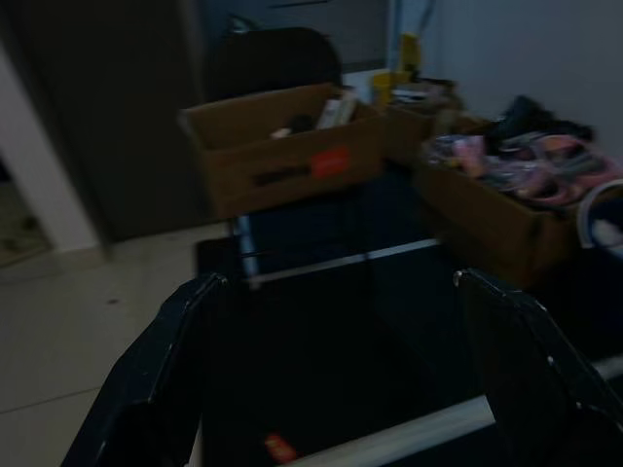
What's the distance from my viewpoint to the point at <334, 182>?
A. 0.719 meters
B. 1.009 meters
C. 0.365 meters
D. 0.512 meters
B
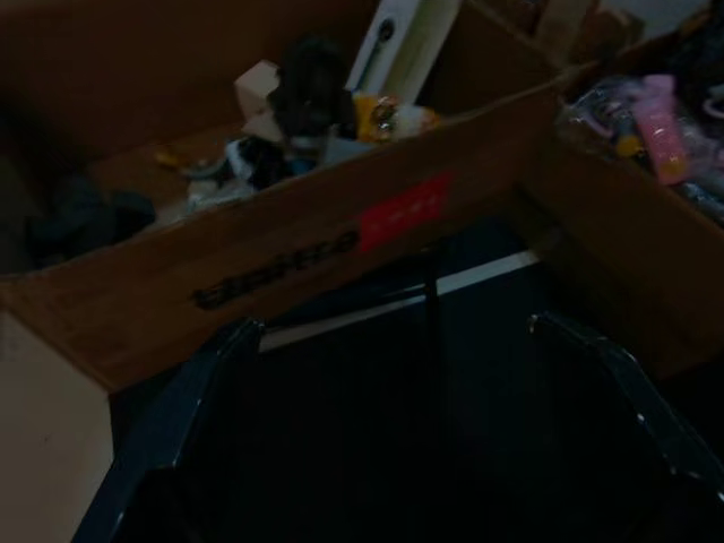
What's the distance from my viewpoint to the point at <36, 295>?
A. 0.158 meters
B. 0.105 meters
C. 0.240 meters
C
